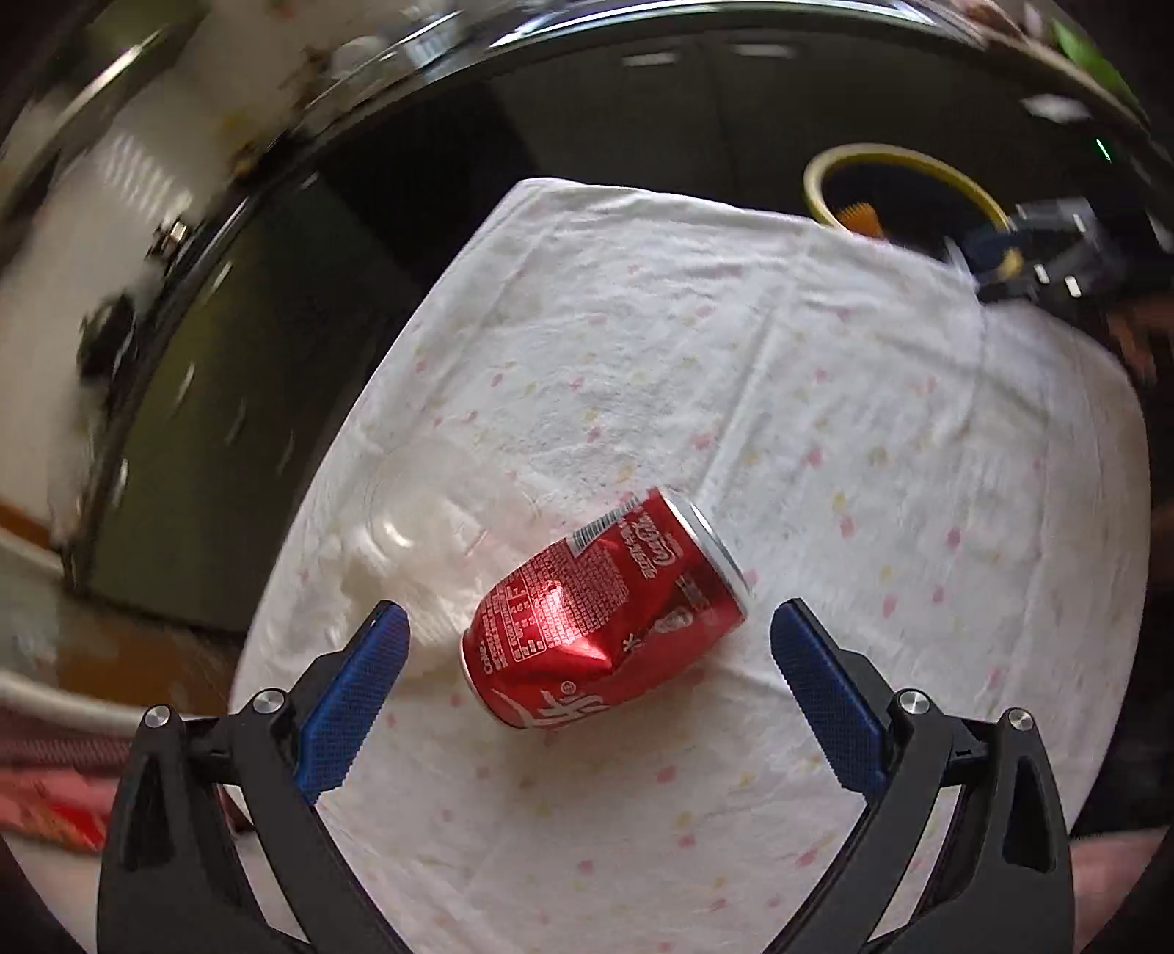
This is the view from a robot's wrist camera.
(1) Because of the white crumpled tissue, which side of the frame is the safe lane, right or left?
Solution: Right.
(2) If a hook dragged the white crumpled tissue horizontally until it lined up with the picture's centre, would it move left or right?
Solution: Right.
